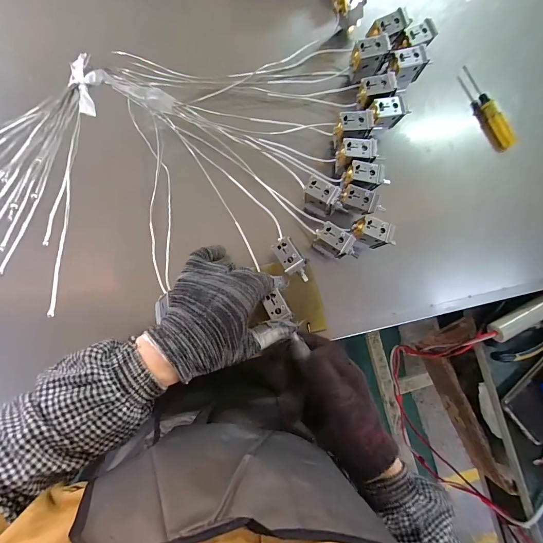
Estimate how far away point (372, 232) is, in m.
0.37
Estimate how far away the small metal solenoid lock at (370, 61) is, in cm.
41.1
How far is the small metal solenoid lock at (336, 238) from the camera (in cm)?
37.3
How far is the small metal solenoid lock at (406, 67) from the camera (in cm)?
40.3
